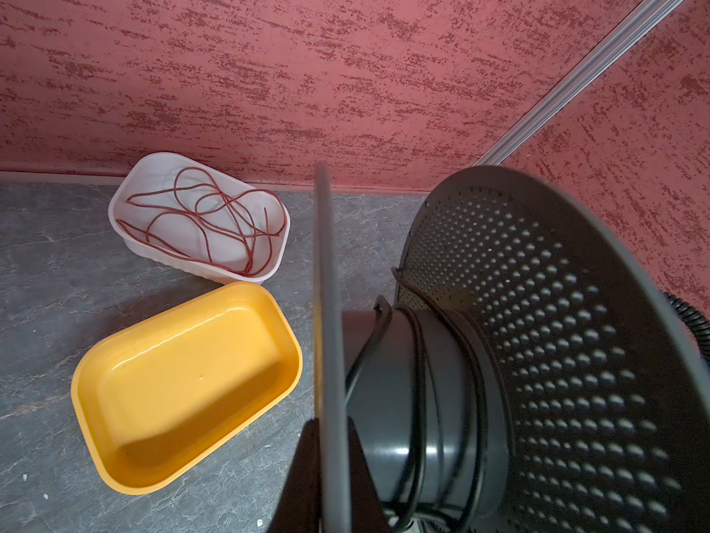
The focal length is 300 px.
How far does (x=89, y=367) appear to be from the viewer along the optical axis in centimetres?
30.8

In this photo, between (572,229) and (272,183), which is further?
(272,183)

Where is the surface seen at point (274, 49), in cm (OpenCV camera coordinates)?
(-11.0, -27.2, 39.1)

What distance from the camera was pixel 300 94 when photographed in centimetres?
46.4

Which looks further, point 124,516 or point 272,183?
point 272,183

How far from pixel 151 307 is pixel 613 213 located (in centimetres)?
85.2

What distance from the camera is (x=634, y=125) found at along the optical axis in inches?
24.11

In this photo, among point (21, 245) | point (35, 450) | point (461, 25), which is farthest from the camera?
point (461, 25)

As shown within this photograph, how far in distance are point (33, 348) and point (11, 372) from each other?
0.094 feet

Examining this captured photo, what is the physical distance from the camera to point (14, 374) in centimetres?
31.0

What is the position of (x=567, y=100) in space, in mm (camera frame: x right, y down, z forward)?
(452, -333, 688)

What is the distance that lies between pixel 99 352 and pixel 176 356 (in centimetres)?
9.4

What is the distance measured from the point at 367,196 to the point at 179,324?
491 mm

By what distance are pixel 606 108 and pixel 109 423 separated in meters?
0.969

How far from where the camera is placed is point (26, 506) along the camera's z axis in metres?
0.278

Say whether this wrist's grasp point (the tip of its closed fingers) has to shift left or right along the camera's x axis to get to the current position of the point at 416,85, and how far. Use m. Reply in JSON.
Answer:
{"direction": "right", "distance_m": 0.115}

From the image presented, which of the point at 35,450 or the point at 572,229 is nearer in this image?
the point at 572,229

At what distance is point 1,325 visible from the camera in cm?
32.1

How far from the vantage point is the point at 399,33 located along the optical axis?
438 millimetres

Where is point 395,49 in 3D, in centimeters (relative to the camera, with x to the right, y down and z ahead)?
(5.9, -30.5, 45.8)

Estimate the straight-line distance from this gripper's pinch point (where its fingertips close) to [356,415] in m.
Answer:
0.013

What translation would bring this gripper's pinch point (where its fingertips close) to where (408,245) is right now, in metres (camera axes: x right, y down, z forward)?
(0.042, -0.062, 0.094)

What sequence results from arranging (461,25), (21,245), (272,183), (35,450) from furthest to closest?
1. (272,183)
2. (461,25)
3. (21,245)
4. (35,450)

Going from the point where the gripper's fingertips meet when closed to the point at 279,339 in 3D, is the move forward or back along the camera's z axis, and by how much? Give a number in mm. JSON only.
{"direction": "forward", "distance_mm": 355}

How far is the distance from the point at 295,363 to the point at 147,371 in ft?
0.640

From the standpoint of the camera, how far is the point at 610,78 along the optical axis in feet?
2.077

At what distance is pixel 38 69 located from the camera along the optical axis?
1.034 feet
